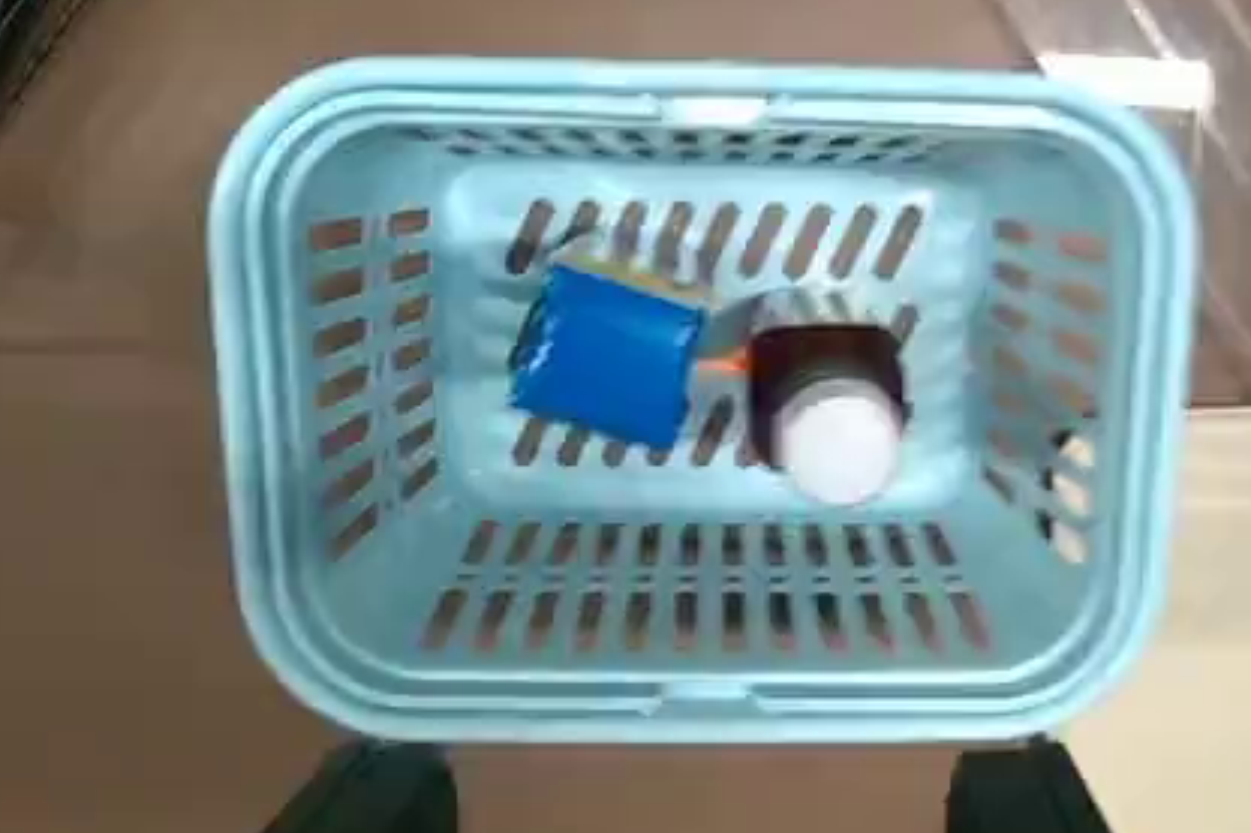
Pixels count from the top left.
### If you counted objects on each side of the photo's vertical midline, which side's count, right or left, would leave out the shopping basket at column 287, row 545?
right

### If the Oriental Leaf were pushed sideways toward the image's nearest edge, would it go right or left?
right

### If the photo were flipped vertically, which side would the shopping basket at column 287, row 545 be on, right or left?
left

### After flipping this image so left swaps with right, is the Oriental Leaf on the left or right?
left

